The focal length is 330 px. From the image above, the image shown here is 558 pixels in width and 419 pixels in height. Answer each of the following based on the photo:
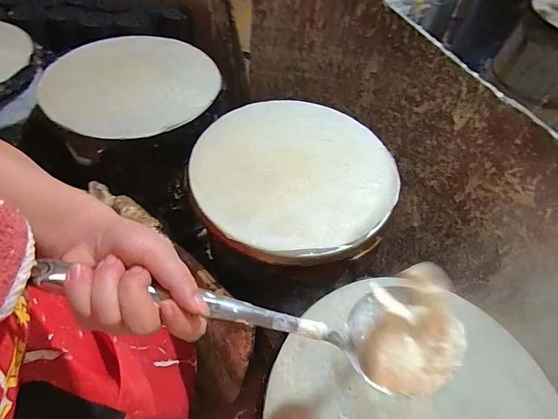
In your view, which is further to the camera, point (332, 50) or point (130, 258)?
point (332, 50)

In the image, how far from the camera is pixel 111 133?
0.660 m

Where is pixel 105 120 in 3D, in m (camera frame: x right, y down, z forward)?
(-0.372, -0.190, 0.710)

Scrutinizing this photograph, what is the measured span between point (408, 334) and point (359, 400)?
0.584ft

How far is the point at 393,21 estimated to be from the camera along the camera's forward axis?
778 millimetres

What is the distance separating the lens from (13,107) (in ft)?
2.552

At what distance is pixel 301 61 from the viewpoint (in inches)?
47.45

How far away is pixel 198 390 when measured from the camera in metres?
1.101

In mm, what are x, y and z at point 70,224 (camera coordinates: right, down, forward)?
(-154, 11, 245)

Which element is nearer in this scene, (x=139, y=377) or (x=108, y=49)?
(x=139, y=377)

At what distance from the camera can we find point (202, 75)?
0.791 meters

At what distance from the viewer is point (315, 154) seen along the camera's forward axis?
65.1cm

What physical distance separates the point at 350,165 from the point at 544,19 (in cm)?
116.0

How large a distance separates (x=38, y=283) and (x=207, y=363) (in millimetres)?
1038

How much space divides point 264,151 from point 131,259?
17.98 inches

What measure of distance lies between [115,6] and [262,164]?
90.7cm

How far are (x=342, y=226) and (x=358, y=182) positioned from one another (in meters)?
0.106

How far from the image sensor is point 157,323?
223 millimetres

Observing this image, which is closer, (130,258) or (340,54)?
(130,258)

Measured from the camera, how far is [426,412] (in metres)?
0.402

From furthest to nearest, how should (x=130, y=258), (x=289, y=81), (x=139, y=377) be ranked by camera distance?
(x=289, y=81) → (x=139, y=377) → (x=130, y=258)

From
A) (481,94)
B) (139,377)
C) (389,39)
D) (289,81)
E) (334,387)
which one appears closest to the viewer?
(334,387)

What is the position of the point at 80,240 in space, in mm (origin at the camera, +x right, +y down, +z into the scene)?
(-141, 22, 235)
